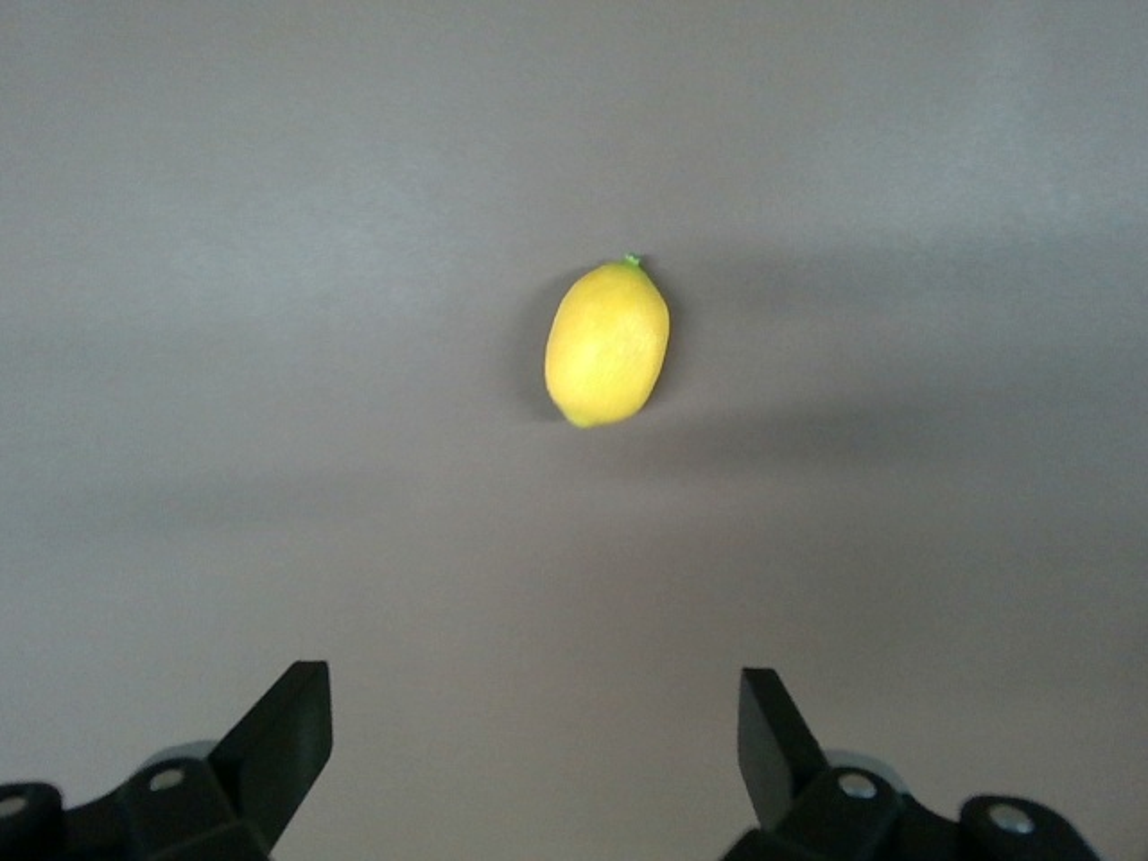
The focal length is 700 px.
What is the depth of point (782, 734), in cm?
12.1
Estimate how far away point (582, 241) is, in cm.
39.2
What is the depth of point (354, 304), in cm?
40.0
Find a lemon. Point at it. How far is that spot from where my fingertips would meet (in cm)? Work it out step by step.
Where the fingertips would meet: at (536, 701), depth ~ 16.4 cm
Lemon: at (607, 341), depth ~ 35.6 cm
Ahead = object depth - fingertip depth = 35.6 - 16.4 = 19.2 cm
Right of the fingertips ~ 2.4 cm
Down from the fingertips ~ -11.1 cm
Distance = sqrt(ahead**2 + right**2 + down**2) = sqrt(19.2**2 + 2.4**2 + (-11.1)**2) = 22.3 cm
